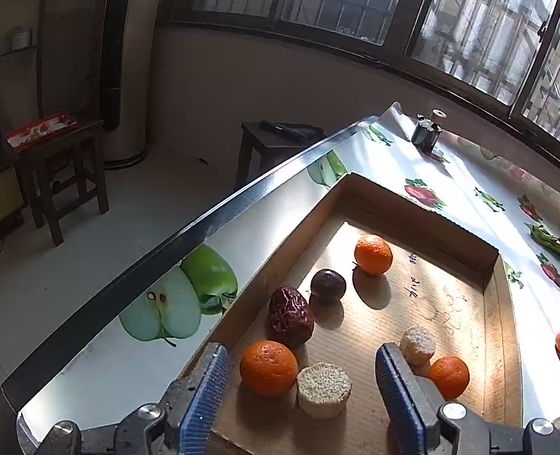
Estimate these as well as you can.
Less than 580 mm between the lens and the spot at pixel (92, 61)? no
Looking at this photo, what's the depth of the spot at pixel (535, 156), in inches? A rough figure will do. 40 in
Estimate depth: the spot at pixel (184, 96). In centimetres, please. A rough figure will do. 172 cm
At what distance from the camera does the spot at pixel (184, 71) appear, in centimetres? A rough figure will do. 164 cm
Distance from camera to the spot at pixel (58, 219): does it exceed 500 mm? yes
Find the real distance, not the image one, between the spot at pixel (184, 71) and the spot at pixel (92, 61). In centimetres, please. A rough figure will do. 55 cm
